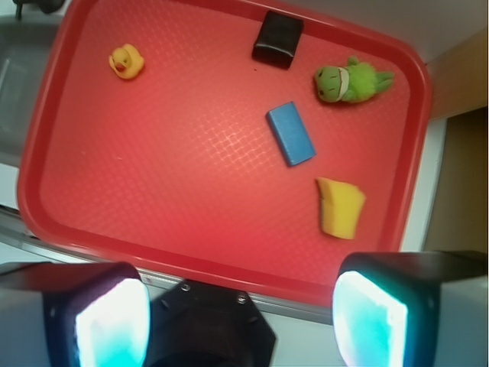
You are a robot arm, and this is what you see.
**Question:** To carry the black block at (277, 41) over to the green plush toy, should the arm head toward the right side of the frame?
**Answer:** Yes.

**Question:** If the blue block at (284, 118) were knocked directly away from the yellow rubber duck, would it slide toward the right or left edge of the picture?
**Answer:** Right.

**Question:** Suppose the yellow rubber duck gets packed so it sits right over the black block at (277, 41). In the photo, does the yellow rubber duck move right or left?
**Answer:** Right.

